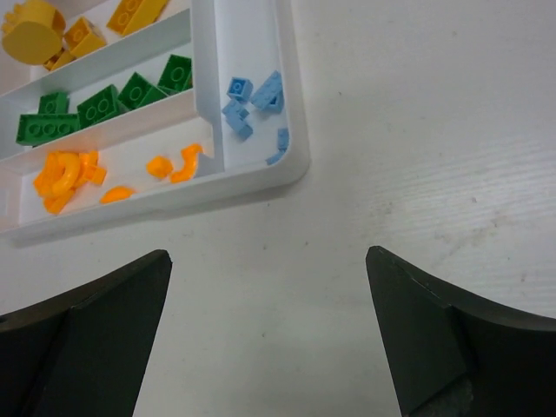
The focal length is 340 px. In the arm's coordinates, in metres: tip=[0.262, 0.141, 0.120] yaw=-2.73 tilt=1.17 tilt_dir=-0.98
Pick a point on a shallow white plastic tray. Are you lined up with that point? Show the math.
Shallow white plastic tray: pixel (238, 38)
Where the gripper would land if it went straight down: (328, 272)
Error right in the picture ≈ -0.068 m
Error up in the picture ≈ 0.206 m
Picture right, in the arm's axes = (cos(yaw), sin(yaw)) = (cos(-2.73), sin(-2.73)) = (-0.916, -0.400)
Picture up, in the arm's axes = (-sin(yaw), cos(yaw)) = (0.400, -0.916)
Move = error right × picture right + error up × picture up = -0.068 × (-0.916, -0.400) + 0.206 × (0.400, -0.916) = (0.145, -0.161) m
New position = tip + move = (0.262, 0.141) + (0.145, -0.161) = (0.407, -0.020) m
Distance to move = √(0.145² + (-0.161)²) = 0.217 m
Lined up (within 0.02 m)? 0.217 ≥ 0.02, so no
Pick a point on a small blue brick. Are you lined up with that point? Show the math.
Small blue brick: pixel (240, 89)
Where the gripper would land if it went straight down: (328, 272)
Error right in the picture ≈ -0.061 m
Error up in the picture ≈ 0.149 m
Picture right, in the arm's axes = (cos(yaw), sin(yaw)) = (cos(-2.73), sin(-2.73)) = (-0.916, -0.400)
Picture up, in the arm's axes = (-sin(yaw), cos(yaw)) = (0.400, -0.916)
Move = error right × picture right + error up × picture up = -0.061 × (-0.916, -0.400) + 0.149 × (0.400, -0.916) = (0.115, -0.112) m
New position = tip + move = (0.262, 0.141) + (0.115, -0.112) = (0.377, 0.029) m
Distance to move = √(0.115² + (-0.112)²) = 0.161 m
Lined up (within 0.02 m)? 0.161 ≥ 0.02, so no
